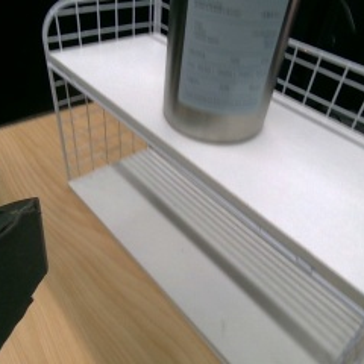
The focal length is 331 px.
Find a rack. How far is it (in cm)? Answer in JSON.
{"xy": [326, 190], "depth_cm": 23.1}
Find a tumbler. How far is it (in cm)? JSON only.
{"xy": [228, 61], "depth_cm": 21.4}
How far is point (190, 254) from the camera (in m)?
0.409
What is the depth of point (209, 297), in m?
0.367
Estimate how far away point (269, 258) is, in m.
0.413
